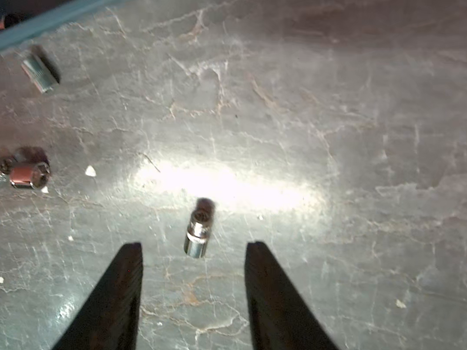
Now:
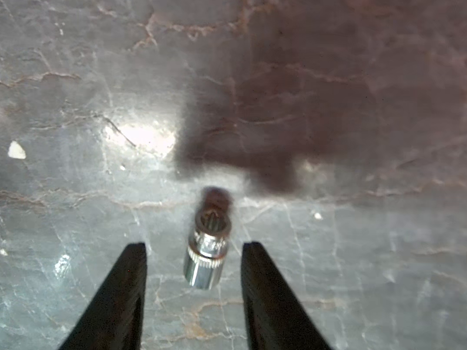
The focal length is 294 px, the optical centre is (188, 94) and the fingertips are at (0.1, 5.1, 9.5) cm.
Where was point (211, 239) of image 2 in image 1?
[200, 226]
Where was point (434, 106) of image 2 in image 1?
[313, 157]
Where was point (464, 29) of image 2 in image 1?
[321, 121]
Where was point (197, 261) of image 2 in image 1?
[193, 241]
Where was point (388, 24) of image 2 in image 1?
[286, 116]
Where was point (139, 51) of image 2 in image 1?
[165, 120]
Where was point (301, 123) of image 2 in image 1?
[248, 163]
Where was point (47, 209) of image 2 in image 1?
[104, 209]
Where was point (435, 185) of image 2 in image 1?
[320, 201]
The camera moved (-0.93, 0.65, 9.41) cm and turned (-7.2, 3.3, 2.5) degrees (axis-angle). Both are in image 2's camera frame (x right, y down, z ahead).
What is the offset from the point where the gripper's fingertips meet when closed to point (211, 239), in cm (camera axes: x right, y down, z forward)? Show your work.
Same point in image 1: (200, 226)
Lens distortion: small, but non-square pixels can throw off triangulation
Depth by eye ≈ 10.6 cm
Right of the camera ≈ 0.8 cm
Down from the camera ≈ 4.9 cm
From the fingertips = (right, down, depth) − fingertips = (0.8, 4.9, 10.6) − (0.1, 5.1, 9.5) = (0.7, -0.2, 1.1) cm
Between the fingers? maybe
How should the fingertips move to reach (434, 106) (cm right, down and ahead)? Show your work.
Same point in image 1: (313, 157)
Lens distortion: small
Without the rotation = (313, 157) rotated by (7.2, -3.3, -2.5) degrees = (293, 113)
Parallax in x = 293 − 434 = -141 px
Pixels from centre = 293 − 188 = 105 px
Depth = (focal length × move right − pixels from centre × move ahead) / parallax = (294 × (-0.93) − 105 × 9.41) / (-141) = (-273.42 − 988.05) / (-141) = -1261.47 / (-141) = 8.9 cm
Right of the camera = (x − centre x) × depth / focal length = (434 − 188) × 8.9 / 294 = 7.4 cm
Down from the camera = (y − centre y) × depth / focal length = (106 − 94) × 8.9 / 294 = 0.4 cm
From the fingertips = (right, down, depth) − fingertips = (7.4, 0.4, 8.9) − (0.1, 5.1, 9.5) = (7.3, -4.7, -0.6) cm
Between the fingers? no
